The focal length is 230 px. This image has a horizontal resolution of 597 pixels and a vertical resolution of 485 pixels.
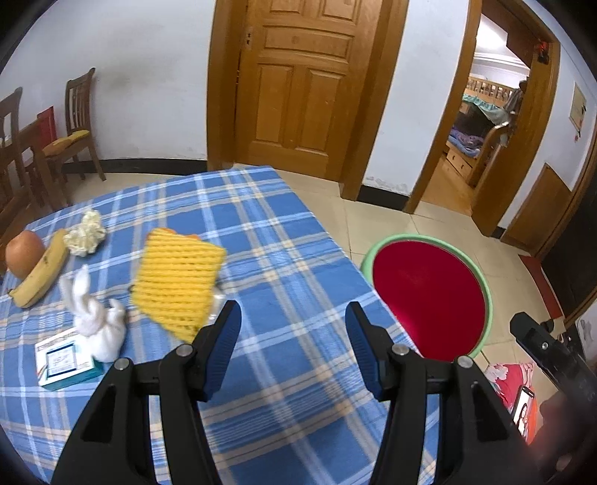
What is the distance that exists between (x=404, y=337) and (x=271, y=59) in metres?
1.508

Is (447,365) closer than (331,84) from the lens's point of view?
Yes

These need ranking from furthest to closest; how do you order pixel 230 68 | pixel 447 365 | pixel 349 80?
pixel 349 80 > pixel 230 68 > pixel 447 365

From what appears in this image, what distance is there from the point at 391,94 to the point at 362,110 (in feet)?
0.736

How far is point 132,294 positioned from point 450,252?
46.8 cm

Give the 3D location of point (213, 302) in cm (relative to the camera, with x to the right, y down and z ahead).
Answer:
(-6.6, 4.5, 17.3)

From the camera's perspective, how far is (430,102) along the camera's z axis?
91.2 cm

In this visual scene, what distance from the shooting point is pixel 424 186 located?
50.58 inches

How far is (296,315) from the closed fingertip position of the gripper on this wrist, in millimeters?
88

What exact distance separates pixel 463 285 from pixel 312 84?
52.67 inches

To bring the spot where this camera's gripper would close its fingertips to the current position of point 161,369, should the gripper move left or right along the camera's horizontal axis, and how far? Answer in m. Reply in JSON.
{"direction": "left", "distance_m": 0.047}

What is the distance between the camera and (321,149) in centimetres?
143.8

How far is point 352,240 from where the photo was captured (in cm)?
116.1

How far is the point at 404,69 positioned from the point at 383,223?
36.15 inches

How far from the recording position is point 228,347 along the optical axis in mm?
94

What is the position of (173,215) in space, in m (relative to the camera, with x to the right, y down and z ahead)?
(-0.172, -0.044, 0.287)

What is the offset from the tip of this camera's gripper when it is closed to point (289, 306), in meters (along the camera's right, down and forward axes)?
(-0.006, 0.024, 0.088)

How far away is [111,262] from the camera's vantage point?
21.2 cm

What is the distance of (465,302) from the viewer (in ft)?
1.069

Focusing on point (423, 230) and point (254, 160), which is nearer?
point (423, 230)

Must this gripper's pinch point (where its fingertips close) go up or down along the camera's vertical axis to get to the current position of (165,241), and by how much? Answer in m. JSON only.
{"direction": "up", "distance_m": 0.039}

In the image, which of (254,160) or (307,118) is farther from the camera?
(254,160)

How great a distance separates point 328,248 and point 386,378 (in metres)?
0.225

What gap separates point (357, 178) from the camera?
131.3 centimetres

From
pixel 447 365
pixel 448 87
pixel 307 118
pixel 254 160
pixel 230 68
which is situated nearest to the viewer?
pixel 447 365

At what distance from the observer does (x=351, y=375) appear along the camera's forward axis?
17.5 centimetres

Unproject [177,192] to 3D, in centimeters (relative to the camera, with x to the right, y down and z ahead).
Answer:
(-19.0, -8.7, 32.6)
